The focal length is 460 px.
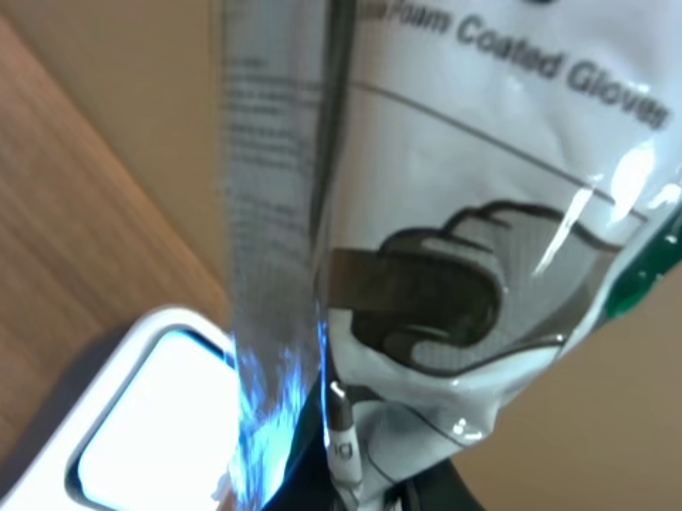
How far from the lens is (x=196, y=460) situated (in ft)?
0.81

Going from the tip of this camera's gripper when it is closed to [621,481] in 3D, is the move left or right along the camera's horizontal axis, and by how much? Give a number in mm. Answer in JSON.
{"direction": "right", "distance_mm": 238}

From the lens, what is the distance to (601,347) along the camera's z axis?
308mm

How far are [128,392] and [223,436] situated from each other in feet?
0.20

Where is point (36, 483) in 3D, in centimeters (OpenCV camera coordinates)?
(-12.4, 9.4, 19.8)

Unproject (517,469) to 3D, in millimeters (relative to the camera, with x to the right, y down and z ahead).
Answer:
(166, 200, 418)

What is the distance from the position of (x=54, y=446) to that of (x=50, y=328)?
10.1cm

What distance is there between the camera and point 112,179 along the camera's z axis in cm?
34.9

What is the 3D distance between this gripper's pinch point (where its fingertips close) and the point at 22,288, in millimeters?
263

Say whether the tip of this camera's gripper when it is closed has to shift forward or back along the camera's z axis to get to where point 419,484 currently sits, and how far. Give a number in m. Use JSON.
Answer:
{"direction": "back", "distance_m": 0.034}

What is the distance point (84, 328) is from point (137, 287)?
48 millimetres

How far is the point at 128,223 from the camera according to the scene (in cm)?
34.7

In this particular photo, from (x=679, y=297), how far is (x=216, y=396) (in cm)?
28.0

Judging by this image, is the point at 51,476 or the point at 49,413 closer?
the point at 51,476

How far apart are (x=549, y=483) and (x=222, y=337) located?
34.4cm

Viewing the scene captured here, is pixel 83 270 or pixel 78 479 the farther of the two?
pixel 83 270

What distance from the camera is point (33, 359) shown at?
270mm

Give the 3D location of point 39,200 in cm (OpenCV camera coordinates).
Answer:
(-18.8, -3.4, 30.2)

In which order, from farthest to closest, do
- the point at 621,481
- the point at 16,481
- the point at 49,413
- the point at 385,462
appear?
the point at 621,481, the point at 49,413, the point at 16,481, the point at 385,462

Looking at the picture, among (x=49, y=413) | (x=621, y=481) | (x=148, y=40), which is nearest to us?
(x=49, y=413)

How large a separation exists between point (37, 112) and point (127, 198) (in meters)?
0.08

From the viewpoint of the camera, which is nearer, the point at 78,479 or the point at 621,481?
the point at 78,479

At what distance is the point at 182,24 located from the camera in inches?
10.87

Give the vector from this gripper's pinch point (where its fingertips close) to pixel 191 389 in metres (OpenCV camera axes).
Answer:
(-0.085, 0.036, 0.153)

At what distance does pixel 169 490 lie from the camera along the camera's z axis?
9.19 inches

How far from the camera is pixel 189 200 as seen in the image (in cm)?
35.9

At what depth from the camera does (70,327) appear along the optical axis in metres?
0.29
